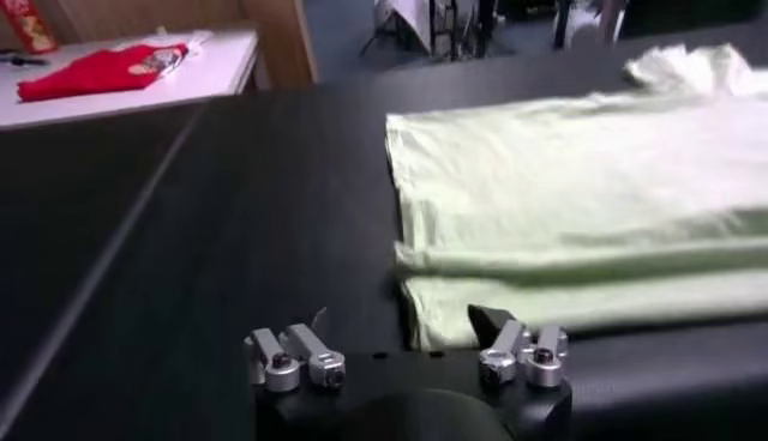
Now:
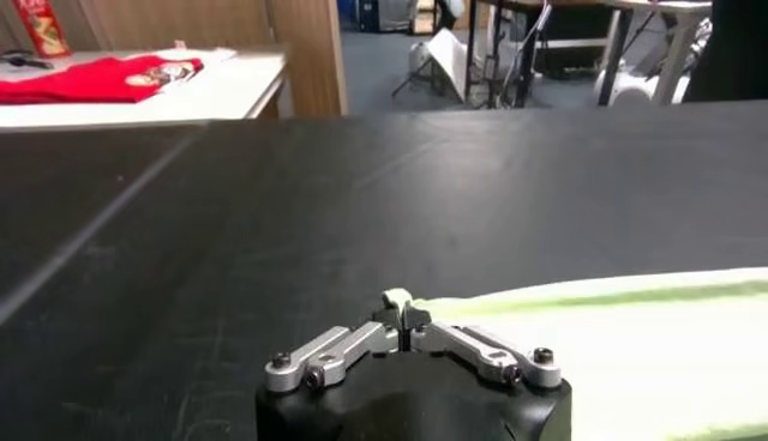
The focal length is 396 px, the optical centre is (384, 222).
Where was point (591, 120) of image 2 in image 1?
[502, 66]
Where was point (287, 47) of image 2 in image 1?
[256, 22]
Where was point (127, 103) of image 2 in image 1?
[136, 90]
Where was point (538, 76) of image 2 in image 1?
[501, 19]
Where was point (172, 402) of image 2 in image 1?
[243, 251]
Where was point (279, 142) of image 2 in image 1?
[269, 107]
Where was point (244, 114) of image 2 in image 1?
[234, 89]
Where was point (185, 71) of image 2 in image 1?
[175, 56]
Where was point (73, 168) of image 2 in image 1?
[120, 143]
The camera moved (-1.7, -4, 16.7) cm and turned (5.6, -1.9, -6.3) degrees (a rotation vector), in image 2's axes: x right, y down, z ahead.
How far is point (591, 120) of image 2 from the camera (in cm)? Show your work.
Same point in image 1: (502, 66)
Lens distortion: small
Corrected for the turn = (502, 66) rotated by (-5.6, 1.9, 6.3) degrees = (527, 122)
Parallax in x = 527 - 591 = -64 px
Pixels from centre = 527 - 384 = 143 px
Depth = (focal length * move right - pixels from centre * move ahead) / parallax = (396 * (-1.7) - 143 * 16.7) / (-64) = (-673.2 - 2388.1) / (-64) = -3061.3 / (-64) = 47.8 cm
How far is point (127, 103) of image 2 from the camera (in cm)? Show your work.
Same point in image 1: (136, 90)
Lens distortion: small
Corrected for the turn = (136, 90) rotated by (-5.6, 1.9, 6.3) degrees = (174, 110)
Parallax in x = 174 - 127 = 47 px
Pixels from centre = 174 - 384 = -210 px
Depth = (focal length * move right - pixels from centre * move ahead) / parallax = (396 * (-1.7) - (-210) * 16.7) / 47 = (-673.2 - (-3507)) / 47 = 2833.8 / 47 = 60.3 cm
